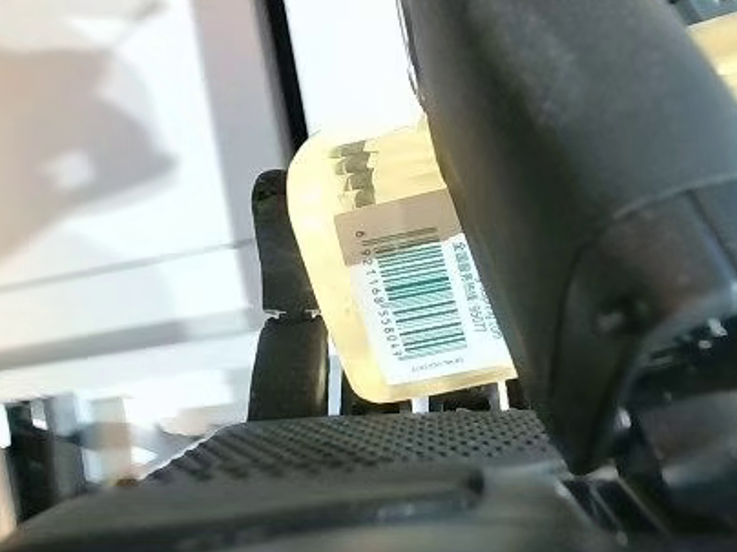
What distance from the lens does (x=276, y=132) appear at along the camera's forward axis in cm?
32.9

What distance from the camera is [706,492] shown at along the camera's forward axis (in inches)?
1.99

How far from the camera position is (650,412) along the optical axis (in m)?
0.05

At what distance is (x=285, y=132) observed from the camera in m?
0.33

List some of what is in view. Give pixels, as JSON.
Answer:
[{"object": "labelled bottle", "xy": [402, 270]}]

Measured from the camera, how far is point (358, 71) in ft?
0.94

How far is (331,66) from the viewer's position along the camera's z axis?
0.949ft
